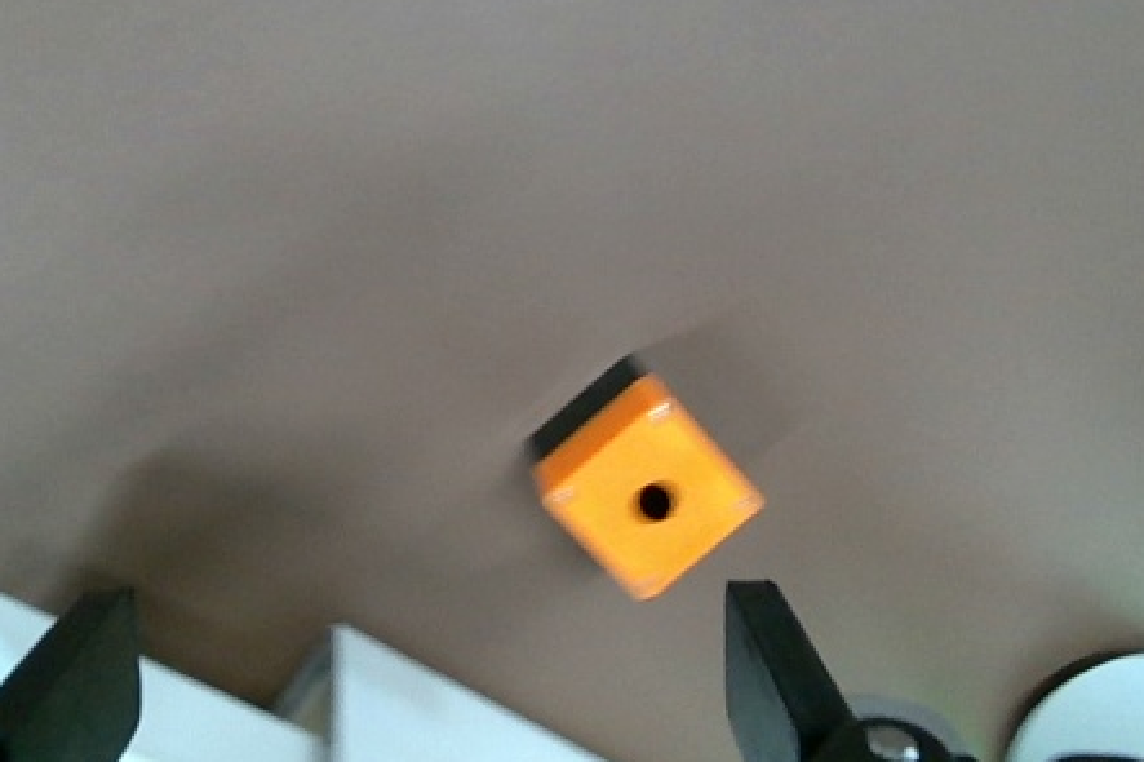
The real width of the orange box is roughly 9.9 cm.
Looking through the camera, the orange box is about 46.2 cm away.
